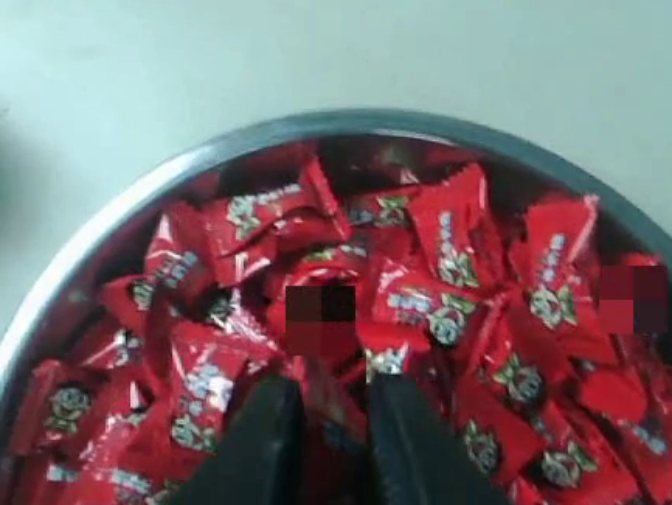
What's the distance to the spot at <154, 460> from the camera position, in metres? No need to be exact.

Roughly 0.23m.

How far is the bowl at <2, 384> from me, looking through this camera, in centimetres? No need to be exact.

Roughly 24cm.

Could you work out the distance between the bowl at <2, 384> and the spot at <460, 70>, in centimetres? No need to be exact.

Roughly 18cm.

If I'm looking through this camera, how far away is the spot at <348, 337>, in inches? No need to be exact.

Roughly 9in.

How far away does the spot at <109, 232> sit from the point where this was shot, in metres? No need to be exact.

Roughly 0.24m.

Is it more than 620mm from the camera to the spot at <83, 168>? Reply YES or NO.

NO.

